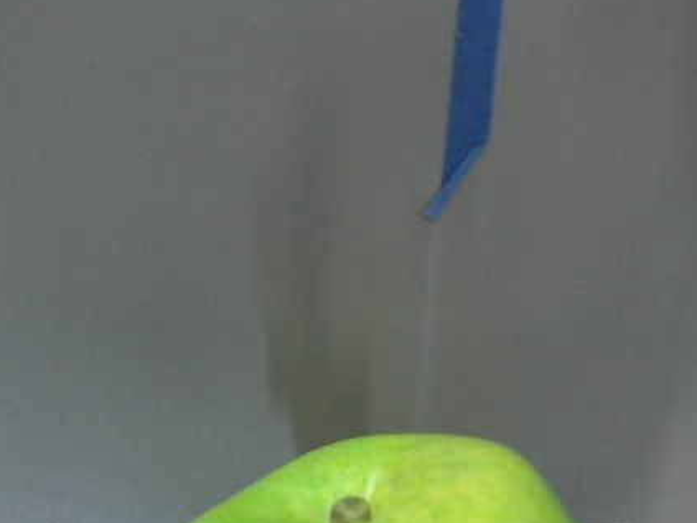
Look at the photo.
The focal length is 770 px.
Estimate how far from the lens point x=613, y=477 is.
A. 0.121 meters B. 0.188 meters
B. 0.188 meters
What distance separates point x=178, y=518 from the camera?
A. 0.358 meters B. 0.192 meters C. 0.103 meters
B. 0.192 meters
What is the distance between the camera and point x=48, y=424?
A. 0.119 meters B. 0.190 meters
B. 0.190 meters
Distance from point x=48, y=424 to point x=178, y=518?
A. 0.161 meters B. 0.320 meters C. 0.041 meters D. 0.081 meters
C. 0.041 meters
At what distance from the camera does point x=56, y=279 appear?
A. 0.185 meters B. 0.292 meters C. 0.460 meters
A. 0.185 meters
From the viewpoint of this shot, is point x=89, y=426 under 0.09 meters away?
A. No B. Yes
A. No
